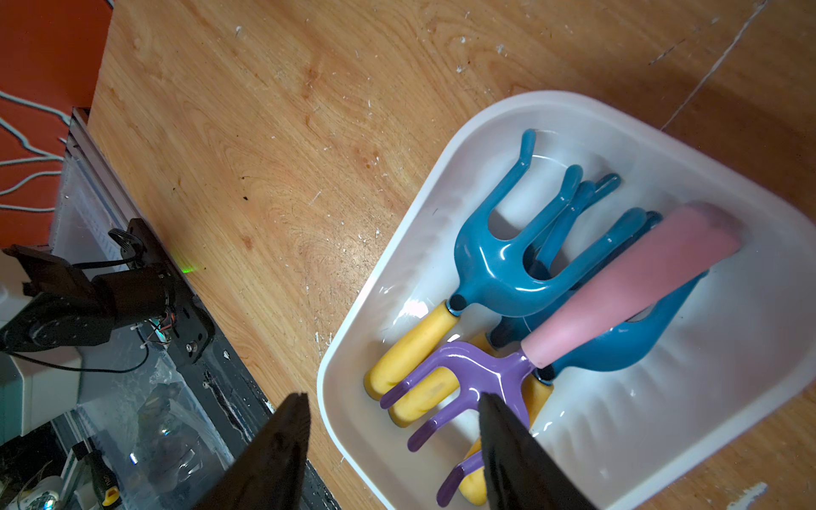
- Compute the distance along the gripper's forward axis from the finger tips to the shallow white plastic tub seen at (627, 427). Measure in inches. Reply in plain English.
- Along where the gripper points, the separation between its tips and the shallow white plastic tub seen at (627, 427) is 1.4 in.
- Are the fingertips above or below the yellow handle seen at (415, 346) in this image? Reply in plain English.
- The fingertips appear below the yellow handle seen at (415, 346) in the image.
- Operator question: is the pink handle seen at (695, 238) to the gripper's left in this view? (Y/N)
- N
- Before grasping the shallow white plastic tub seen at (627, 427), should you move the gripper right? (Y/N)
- Y
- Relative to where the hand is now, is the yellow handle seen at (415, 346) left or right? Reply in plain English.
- To reach the yellow handle seen at (415, 346), the hand has to go right.
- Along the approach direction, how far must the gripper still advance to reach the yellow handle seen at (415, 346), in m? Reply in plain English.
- Only counting the approach direction, the yellow handle seen at (415, 346) is forward of the fingertip plane by 0.096 m.
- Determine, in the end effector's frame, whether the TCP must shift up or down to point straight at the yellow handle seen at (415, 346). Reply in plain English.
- In the tool frame, the vertical direction toward the yellow handle seen at (415, 346) is down.
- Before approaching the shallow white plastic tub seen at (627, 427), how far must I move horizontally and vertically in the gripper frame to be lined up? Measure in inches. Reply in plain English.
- The alignment correction needed for the shallow white plastic tub seen at (627, 427) in the gripper's own frame is 4.8 in to the right and 2.4 in down.
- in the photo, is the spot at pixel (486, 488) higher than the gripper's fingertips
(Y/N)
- N.
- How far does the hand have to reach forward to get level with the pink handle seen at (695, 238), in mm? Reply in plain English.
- The fingertips would draw even with the pink handle seen at (695, 238) after a forward move of 49 mm.
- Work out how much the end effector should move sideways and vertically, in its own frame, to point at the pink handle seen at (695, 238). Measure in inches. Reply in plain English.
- The alignment correction needed for the pink handle seen at (695, 238) in the end effector's frame is 4.9 in to the right and 1.5 in up.
